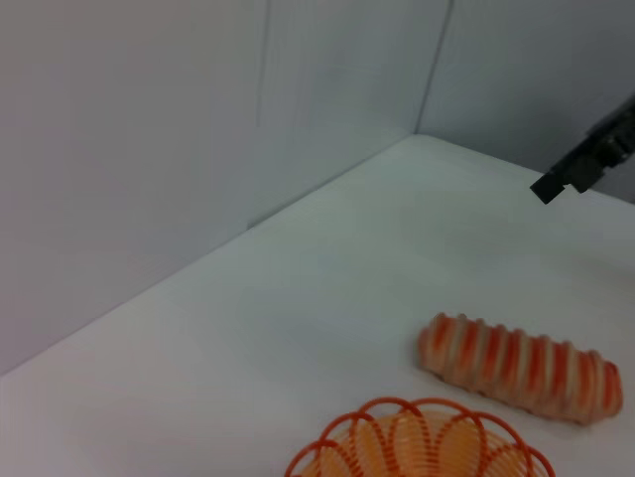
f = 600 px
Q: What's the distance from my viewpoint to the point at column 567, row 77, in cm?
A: 73.6
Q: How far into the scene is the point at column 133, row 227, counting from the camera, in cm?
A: 43.6
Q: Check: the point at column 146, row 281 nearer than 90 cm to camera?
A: Yes
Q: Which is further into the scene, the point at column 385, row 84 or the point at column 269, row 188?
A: point at column 385, row 84
